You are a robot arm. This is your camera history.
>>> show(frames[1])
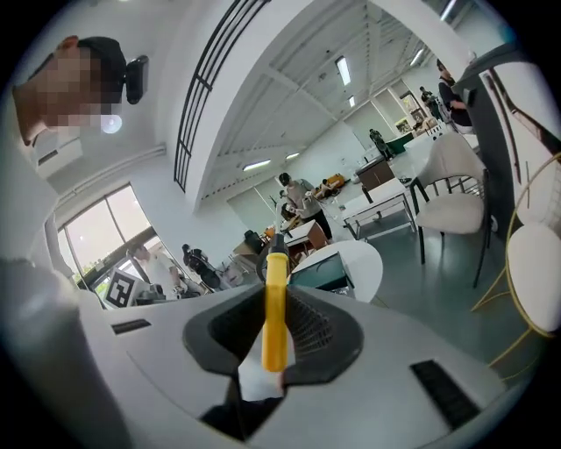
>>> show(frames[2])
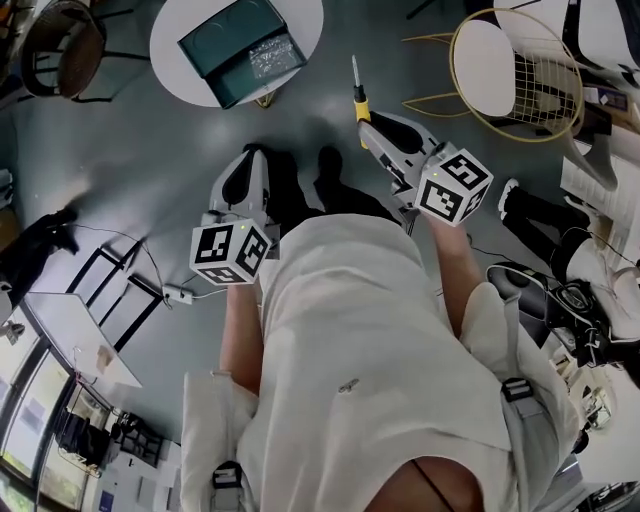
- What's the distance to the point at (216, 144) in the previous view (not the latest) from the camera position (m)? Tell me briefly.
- The point at (216, 144) in the previous view (not the latest) sits about 1.83 m away.
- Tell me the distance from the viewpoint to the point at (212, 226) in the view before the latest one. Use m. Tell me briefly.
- 3.91 m from the camera.
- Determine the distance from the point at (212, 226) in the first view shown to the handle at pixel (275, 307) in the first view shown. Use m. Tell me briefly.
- My estimate is 4.34 m.
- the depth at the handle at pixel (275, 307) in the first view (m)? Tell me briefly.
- About 0.10 m from the camera.
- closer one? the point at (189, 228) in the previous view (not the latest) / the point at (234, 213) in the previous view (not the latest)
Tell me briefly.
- The point at (189, 228) in the previous view (not the latest) is nearer.
